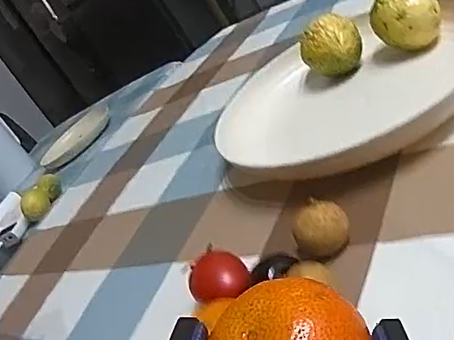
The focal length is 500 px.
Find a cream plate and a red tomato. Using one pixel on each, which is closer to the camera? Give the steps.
Cream plate: at (294, 122), depth ≈ 34.6 cm
Red tomato: at (222, 275), depth ≈ 22.1 cm
Depths: 22.1 < 34.6
Closer: red tomato
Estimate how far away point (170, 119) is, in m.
0.509
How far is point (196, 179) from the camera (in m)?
0.364
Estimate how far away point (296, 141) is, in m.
0.320
